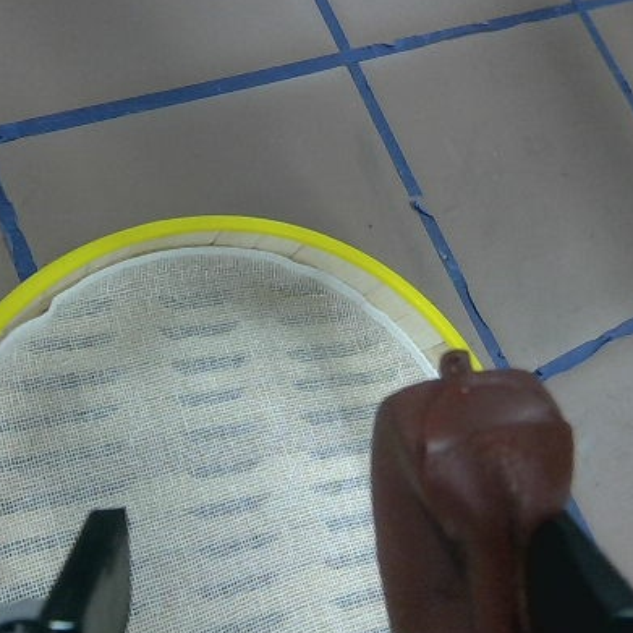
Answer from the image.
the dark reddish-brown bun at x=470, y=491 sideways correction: 28 millimetres right
